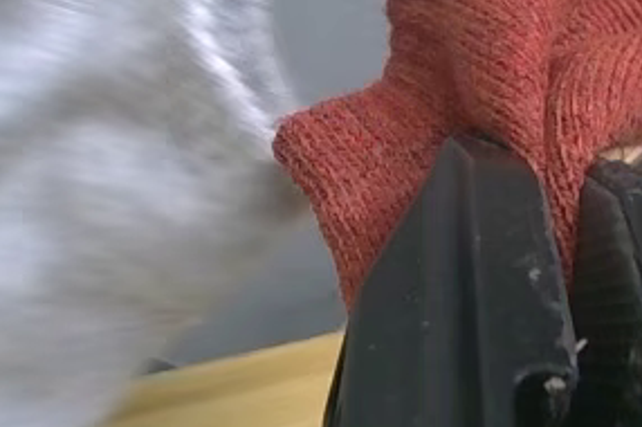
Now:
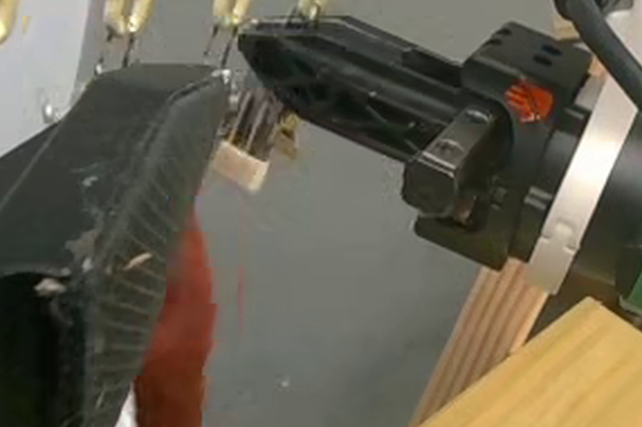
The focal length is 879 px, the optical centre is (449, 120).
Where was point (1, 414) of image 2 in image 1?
on the gripper
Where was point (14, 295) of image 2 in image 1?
on the gripper
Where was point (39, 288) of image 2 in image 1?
on the gripper
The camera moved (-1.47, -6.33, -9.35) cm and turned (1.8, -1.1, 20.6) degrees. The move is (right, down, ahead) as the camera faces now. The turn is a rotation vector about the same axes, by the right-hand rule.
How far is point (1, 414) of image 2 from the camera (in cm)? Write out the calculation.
In image 1: it moves with the camera, so can't triangulate
Depth by eye ≈ 6.3 cm
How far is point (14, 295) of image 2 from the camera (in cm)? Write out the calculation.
In image 1: it moves with the camera, so can't triangulate
Depth by eye ≈ 6.1 cm
